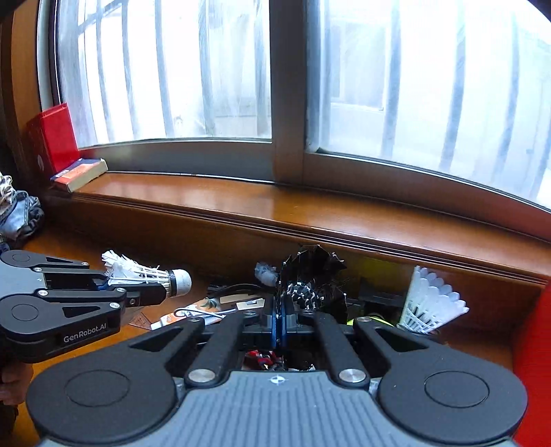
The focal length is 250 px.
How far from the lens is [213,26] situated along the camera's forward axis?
351 millimetres

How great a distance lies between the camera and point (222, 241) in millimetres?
294

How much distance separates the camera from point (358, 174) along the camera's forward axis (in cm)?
30.2

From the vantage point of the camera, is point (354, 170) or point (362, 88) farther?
point (362, 88)

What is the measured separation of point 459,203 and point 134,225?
45.2 cm

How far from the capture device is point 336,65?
346 mm

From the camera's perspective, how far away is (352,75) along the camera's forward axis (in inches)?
13.73

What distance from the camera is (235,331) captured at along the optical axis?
0.269ft

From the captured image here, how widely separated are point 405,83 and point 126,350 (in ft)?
1.533

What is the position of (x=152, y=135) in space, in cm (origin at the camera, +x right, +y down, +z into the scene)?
(-29.8, -25.1, 53.2)

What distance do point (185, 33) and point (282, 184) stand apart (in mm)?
395

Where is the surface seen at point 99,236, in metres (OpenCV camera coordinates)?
(-0.331, -0.007, 0.399)

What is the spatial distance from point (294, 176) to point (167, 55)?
0.410 meters

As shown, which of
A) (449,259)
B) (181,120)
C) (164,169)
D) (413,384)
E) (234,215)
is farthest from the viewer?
(181,120)

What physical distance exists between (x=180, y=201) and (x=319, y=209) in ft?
0.568

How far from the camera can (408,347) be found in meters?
0.069

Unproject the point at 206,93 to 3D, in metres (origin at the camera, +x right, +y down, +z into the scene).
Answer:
(-0.141, -0.295, 0.443)

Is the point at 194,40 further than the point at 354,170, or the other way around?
the point at 194,40

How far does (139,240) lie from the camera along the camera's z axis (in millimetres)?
354

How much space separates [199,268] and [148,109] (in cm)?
43.1

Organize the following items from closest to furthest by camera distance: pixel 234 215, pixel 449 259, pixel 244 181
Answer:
1. pixel 449 259
2. pixel 234 215
3. pixel 244 181

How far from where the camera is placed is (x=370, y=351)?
0.072 m

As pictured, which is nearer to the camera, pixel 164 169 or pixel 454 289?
pixel 454 289
